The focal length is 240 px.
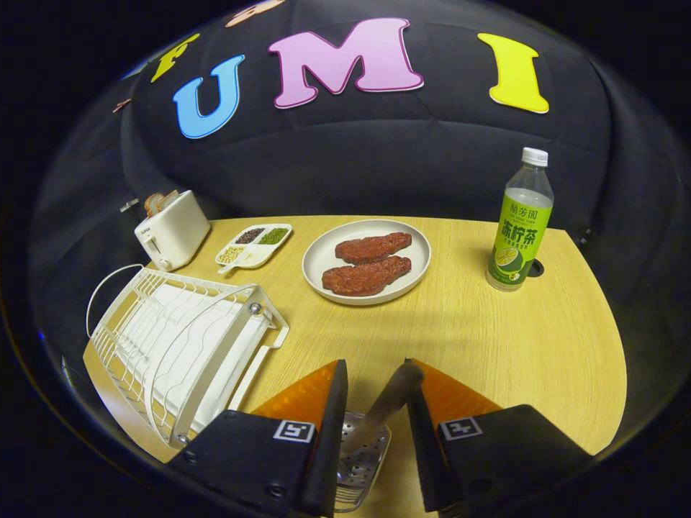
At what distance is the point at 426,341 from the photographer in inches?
9.22

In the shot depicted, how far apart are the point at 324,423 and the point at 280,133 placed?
624 mm

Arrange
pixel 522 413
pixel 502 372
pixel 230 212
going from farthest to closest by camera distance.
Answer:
pixel 230 212, pixel 502 372, pixel 522 413

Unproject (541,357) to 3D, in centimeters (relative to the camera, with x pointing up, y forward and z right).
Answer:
(-12.3, 16.7, 21.0)

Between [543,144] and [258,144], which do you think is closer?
[543,144]

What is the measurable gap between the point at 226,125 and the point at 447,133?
57.8 cm

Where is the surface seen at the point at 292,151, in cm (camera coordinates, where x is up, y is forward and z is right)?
(30.5, 52.0, -14.0)

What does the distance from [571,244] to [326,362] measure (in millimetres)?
475

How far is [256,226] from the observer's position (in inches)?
21.38

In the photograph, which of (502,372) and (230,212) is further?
(230,212)

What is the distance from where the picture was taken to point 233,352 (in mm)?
266

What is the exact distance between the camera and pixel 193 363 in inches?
10.24

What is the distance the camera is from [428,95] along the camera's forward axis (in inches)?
13.88

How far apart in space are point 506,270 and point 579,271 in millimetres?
173

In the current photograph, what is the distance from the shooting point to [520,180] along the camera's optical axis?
18.5 centimetres

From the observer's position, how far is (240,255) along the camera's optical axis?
0.444 meters

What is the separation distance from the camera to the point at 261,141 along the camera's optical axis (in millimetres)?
516

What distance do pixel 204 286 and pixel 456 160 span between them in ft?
1.812

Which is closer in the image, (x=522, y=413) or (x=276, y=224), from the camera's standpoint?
(x=522, y=413)

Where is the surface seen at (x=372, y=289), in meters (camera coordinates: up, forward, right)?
(-0.046, 0.302, 0.035)

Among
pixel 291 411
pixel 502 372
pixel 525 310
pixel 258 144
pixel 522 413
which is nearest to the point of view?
pixel 522 413

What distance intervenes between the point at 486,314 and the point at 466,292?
4.6 centimetres

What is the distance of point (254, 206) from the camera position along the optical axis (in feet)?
2.198
